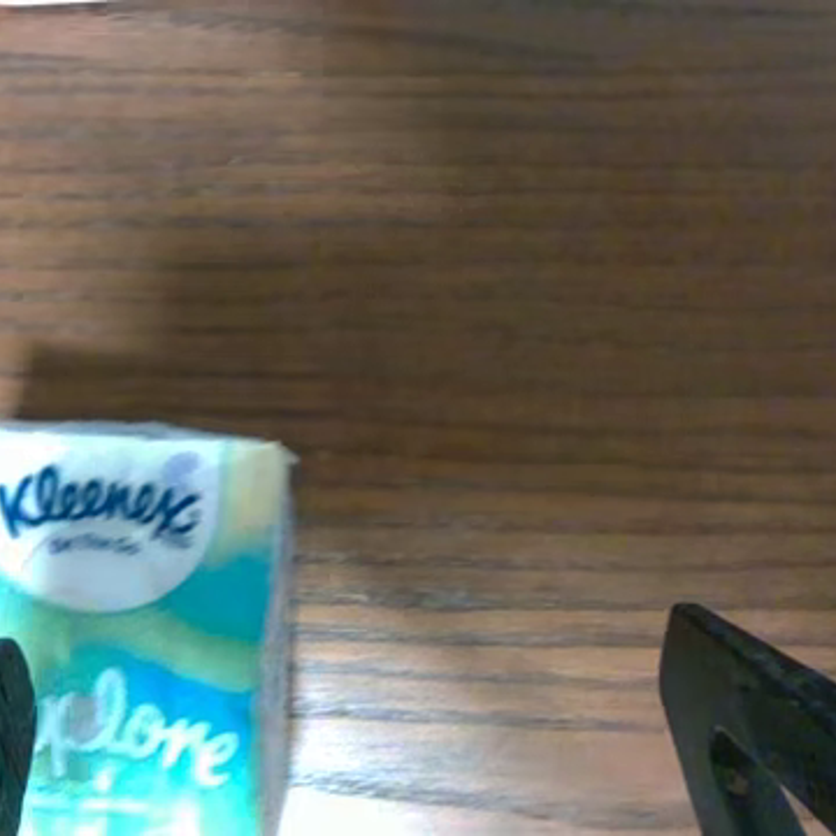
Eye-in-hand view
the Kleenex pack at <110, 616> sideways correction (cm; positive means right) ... -2.8
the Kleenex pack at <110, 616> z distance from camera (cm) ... 10.1
